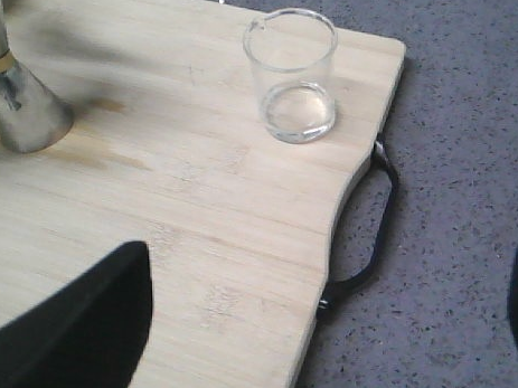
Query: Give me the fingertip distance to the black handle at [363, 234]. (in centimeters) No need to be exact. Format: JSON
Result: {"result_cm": 18}
